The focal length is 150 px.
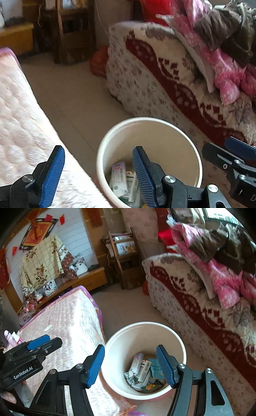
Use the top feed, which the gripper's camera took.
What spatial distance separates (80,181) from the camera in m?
0.19

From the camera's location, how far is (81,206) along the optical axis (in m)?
0.16

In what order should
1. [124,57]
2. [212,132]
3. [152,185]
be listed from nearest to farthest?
[152,185] → [212,132] → [124,57]

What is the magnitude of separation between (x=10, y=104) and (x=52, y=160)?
271mm

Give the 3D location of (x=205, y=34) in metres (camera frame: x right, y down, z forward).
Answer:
(0.305, -0.256, 0.486)

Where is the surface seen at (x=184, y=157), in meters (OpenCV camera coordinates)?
(0.168, 0.149, 0.404)

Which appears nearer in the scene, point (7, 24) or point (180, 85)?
point (180, 85)

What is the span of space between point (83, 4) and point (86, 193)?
1450mm

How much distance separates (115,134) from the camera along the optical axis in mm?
380

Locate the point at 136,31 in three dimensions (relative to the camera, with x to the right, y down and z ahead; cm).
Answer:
(4.8, -32.8, 64.9)

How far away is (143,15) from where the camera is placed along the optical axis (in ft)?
2.80

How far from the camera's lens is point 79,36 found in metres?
1.23

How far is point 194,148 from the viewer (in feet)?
1.24

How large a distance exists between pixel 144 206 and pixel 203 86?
487 mm

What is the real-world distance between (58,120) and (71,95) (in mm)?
233

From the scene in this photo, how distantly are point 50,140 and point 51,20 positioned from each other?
1256mm

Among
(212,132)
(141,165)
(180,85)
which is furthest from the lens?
(180,85)

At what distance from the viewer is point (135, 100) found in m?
0.85

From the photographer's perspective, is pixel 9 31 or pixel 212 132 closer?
pixel 212 132

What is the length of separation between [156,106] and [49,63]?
3.573 ft

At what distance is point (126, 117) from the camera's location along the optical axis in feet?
3.08

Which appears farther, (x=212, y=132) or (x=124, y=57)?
(x=124, y=57)

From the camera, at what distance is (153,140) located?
18.28 inches
